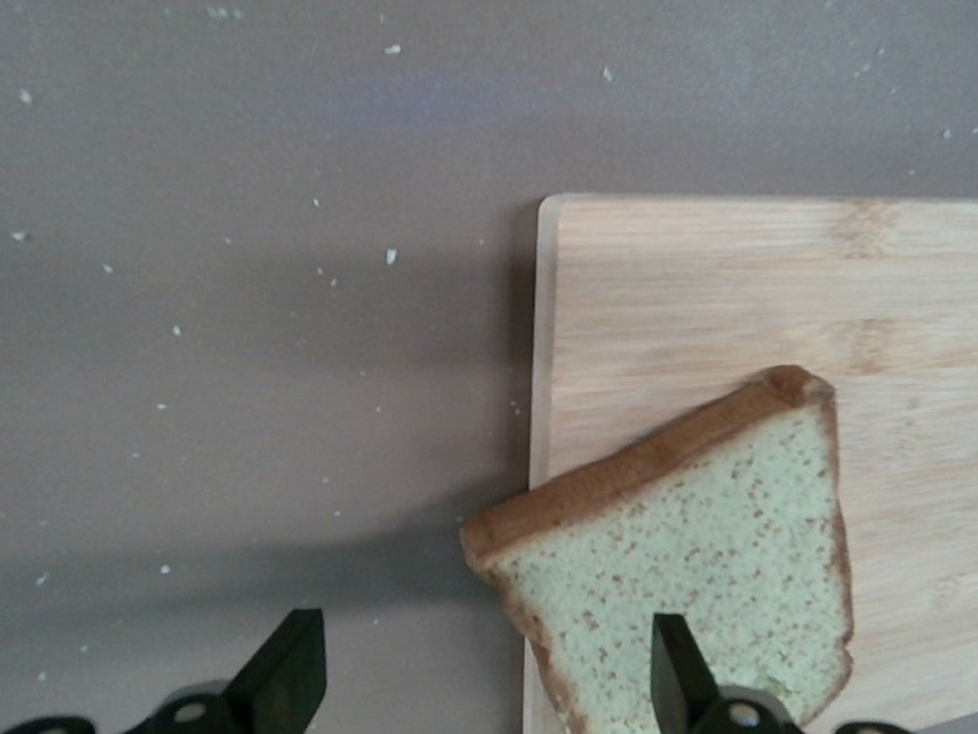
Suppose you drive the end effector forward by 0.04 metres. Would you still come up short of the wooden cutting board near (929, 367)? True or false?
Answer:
true
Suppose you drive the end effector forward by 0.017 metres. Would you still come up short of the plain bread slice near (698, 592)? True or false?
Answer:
true
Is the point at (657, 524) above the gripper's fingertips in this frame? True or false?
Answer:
true
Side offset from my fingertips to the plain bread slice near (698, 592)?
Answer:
right by 0.062 metres
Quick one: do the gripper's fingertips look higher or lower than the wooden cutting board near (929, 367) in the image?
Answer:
lower
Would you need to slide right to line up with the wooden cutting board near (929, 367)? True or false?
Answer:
true
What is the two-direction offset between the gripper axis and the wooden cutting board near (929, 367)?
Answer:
right by 0.146 metres, then up by 0.064 metres
